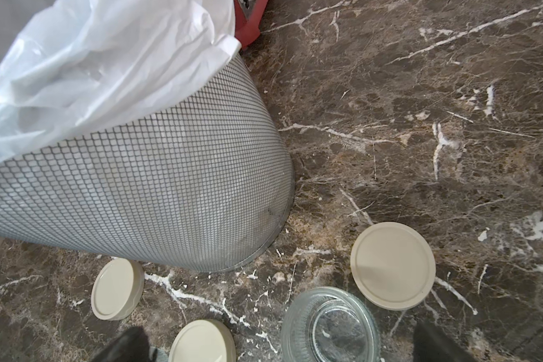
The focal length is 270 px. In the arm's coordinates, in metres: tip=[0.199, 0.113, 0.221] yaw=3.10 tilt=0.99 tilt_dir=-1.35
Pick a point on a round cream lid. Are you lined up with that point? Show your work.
Round cream lid: at (393, 260)
Spot straight below the gripper: (363, 337)
Gap right in the image ≈ 0.038 m
Gap up in the image ≈ 0.065 m
Image right, in the arm's axes = (cos(yaw), sin(yaw)) = (cos(3.10), sin(3.10)) = (-0.999, 0.042)
Image up, in the arm's axes = (-sin(yaw), cos(yaw)) = (-0.042, -0.999)
Move = gap right * image right + gap up * image up = 0.038 * (-0.999, 0.042) + 0.065 * (-0.042, -0.999) = (-0.041, -0.063) m
New position = tip + move = (0.199, 0.113) + (-0.041, -0.063) = (0.158, 0.050) m
Length of the move = sqrt((-0.041)^2 + (-0.063)^2) = 0.075 m
Lined up (within 0.02 m)? 0.075 >= 0.02, so no
